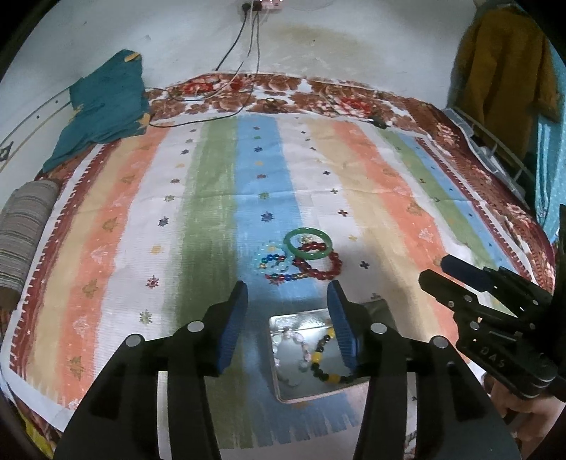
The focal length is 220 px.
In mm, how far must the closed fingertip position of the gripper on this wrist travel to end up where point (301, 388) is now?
168

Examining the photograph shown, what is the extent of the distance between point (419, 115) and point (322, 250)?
3.297ft

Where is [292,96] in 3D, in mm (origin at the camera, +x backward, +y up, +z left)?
(-753, 549, -24)

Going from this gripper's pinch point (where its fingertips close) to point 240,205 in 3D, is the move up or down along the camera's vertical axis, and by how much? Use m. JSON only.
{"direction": "up", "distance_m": 0.086}

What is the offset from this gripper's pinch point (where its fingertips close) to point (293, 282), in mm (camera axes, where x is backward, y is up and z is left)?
(-177, -36, -9)

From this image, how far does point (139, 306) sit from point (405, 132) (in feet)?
3.386

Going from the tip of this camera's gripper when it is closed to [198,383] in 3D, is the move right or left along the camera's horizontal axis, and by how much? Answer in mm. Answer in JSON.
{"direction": "left", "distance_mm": 28}

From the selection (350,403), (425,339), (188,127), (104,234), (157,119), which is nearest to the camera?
(350,403)

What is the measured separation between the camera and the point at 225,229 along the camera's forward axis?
0.349 m

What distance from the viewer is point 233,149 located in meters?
0.502

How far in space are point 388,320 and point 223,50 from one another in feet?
3.530

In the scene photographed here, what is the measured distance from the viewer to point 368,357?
64 millimetres

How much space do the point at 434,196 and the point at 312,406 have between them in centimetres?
58.2

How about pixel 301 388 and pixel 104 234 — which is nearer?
pixel 301 388

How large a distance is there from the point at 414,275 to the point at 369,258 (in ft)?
0.303

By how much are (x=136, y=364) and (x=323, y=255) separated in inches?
12.08

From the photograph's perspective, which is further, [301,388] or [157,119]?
[157,119]

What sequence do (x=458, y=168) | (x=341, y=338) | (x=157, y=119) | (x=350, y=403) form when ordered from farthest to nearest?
(x=458, y=168) > (x=157, y=119) > (x=350, y=403) > (x=341, y=338)

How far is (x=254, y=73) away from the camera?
30.48 inches

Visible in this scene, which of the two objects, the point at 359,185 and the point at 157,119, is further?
the point at 157,119

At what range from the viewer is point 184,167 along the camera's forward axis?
1.448 feet

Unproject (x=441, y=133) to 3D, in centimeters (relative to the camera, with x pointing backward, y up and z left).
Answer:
(-81.1, 50.4, -78.4)

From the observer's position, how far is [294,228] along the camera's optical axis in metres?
0.367

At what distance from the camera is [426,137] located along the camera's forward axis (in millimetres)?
790

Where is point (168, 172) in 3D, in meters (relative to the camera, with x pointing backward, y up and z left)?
(-0.424, 0.137, 0.267)

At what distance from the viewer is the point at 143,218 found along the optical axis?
0.337 metres

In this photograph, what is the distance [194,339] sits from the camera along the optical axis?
2.83 inches
